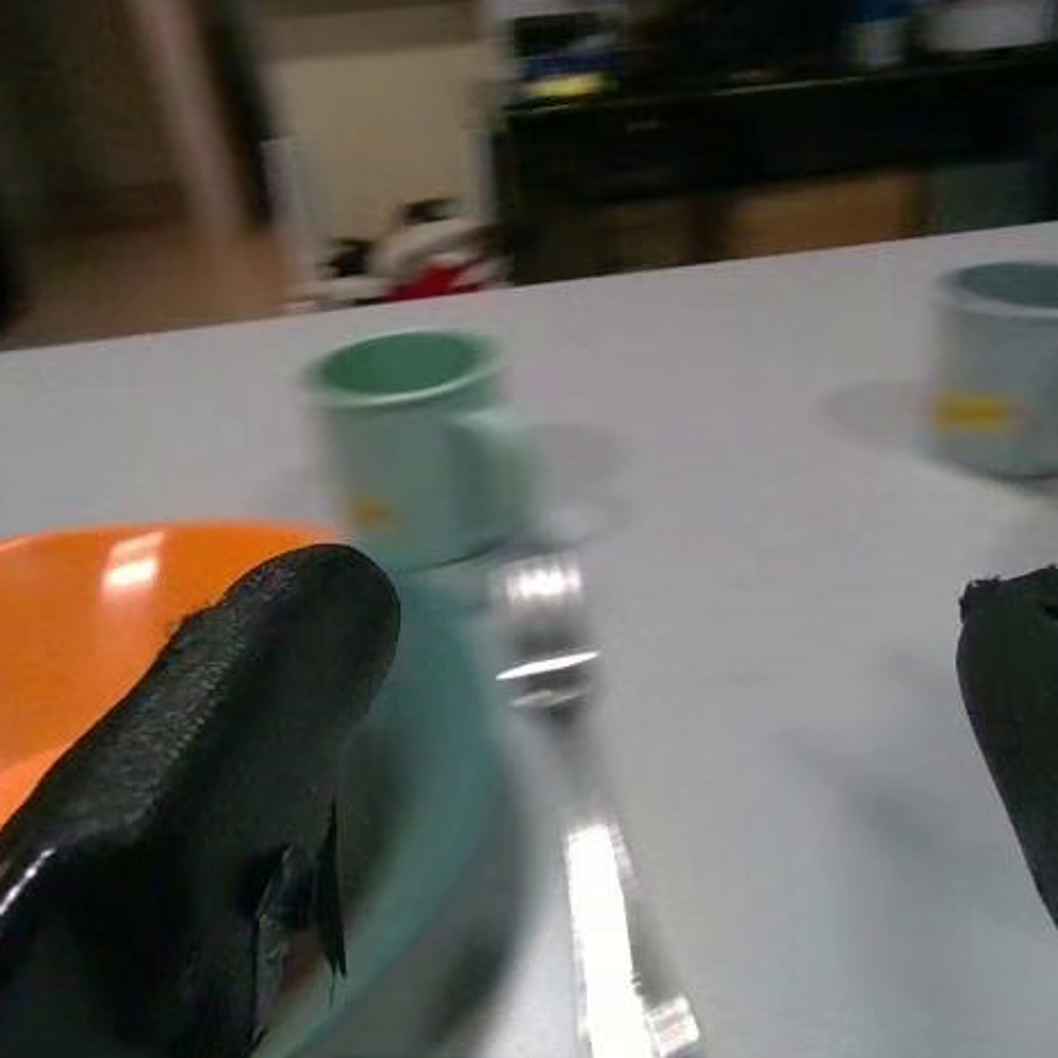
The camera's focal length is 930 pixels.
direction to move the fork seen at (635, 1015) to reach the green mug seen at (428, 453), left or right: left
Compared with the fork seen at (635, 1015), the green mug seen at (428, 453) is, in distance from the camera, farther.
